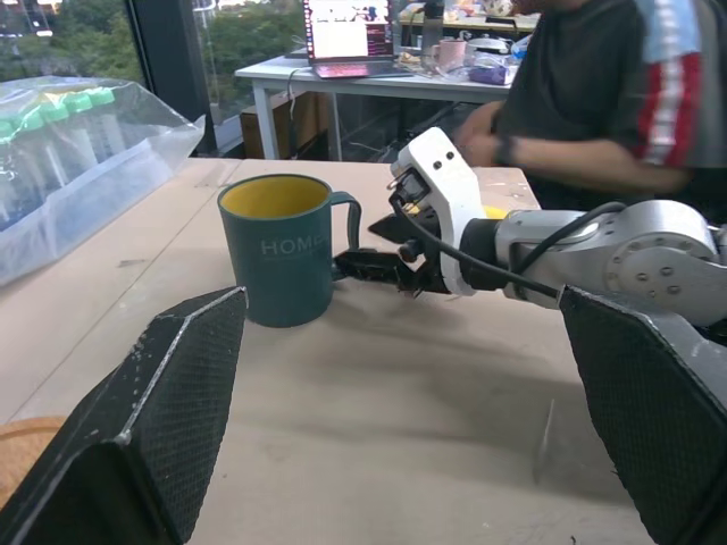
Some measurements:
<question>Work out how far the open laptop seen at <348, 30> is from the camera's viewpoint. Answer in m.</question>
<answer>1.375m</answer>
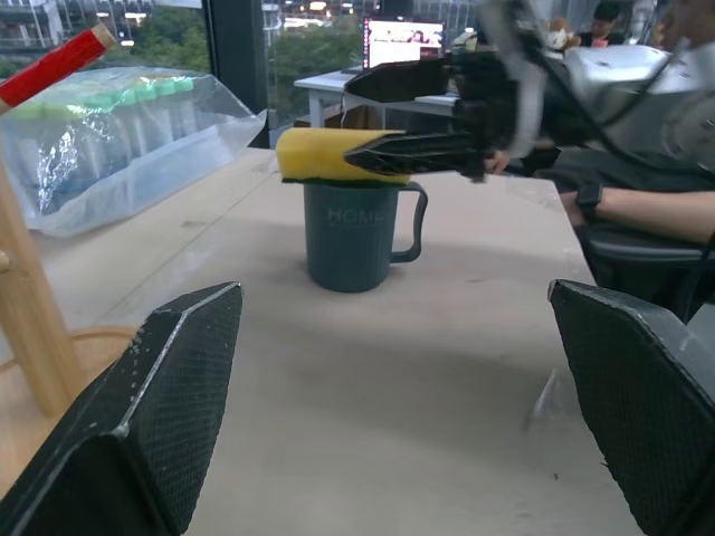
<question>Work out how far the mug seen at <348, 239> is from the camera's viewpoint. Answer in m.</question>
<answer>0.339m</answer>
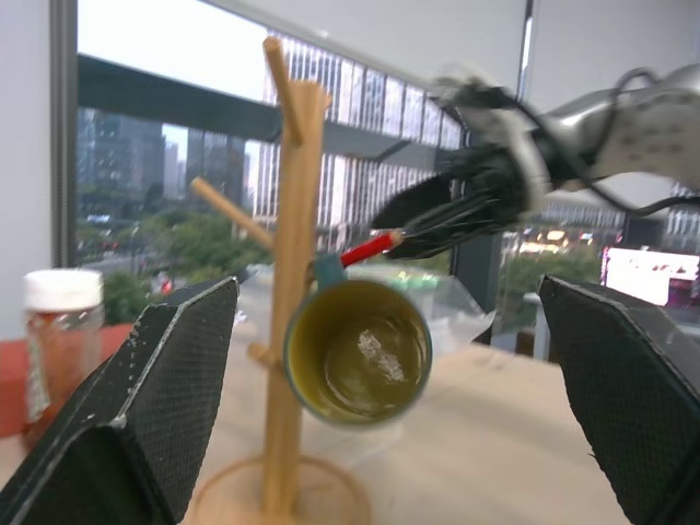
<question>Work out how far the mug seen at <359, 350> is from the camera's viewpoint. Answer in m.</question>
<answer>0.267m</answer>
